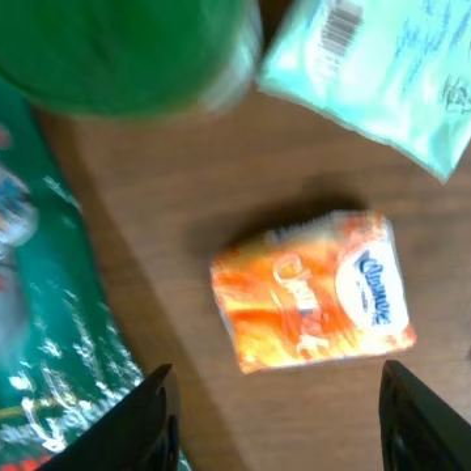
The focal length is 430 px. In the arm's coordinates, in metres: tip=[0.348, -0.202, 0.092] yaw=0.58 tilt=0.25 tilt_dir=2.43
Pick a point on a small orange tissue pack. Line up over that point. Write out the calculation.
Small orange tissue pack: at (309, 283)
Spot straight below the gripper: (294, 282)
Error right in the image ≈ 0.006 m
Error up in the image ≈ 0.001 m
Image right, in the arm's axes = (cos(yaw), sin(yaw)) = (cos(0.58), sin(0.58)) = (0.836, 0.548)
Image up, in the arm's axes = (-sin(yaw), cos(yaw)) = (-0.548, 0.836)
Move = error right × image right + error up × image up = 0.006 × (0.836, 0.548) + 0.001 × (-0.548, 0.836) = (0.004, 0.004) m
Goal = tip + move = (0.348, -0.202) + (0.004, 0.004) = (0.352, -0.198) m
Distance to move = √(0.004² + 0.004²) = 0.006 m
Lined up to begin with (within 0.02 m)? 0.006 < 0.02, so yes
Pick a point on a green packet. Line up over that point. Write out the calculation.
Green packet: at (393, 64)
Spot straight below the gripper: (294, 282)
Error right in the image ≈ 0.032 m
Error up in the image ≈ 0.080 m
Image right, in the arm's axes = (cos(yaw), sin(yaw)) = (cos(0.58), sin(0.58)) = (0.836, 0.548)
Image up, in the arm's axes = (-sin(yaw), cos(yaw)) = (-0.548, 0.836)
Move = error right × image right + error up × image up = 0.032 × (0.836, 0.548) + 0.080 × (-0.548, 0.836) = (-0.017, 0.084) m
Goal = tip + move = (0.348, -0.202) + (-0.017, 0.084) = (0.331, -0.118) m
Distance to move = √((-0.017)² + 0.084²) = 0.086 m
Lined up to begin with (within 0.02 m)? 0.086 ≥ 0.02, so no
